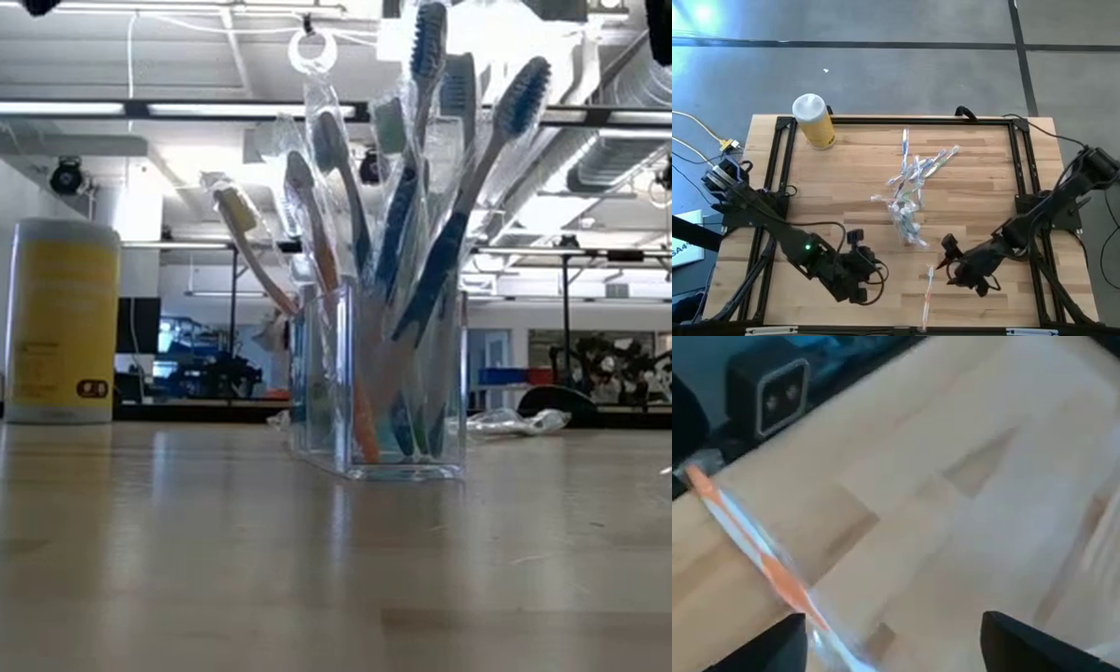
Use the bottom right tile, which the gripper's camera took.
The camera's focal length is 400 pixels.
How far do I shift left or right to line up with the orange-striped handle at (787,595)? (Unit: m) left 0.053 m
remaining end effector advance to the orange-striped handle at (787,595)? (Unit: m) 0.106 m
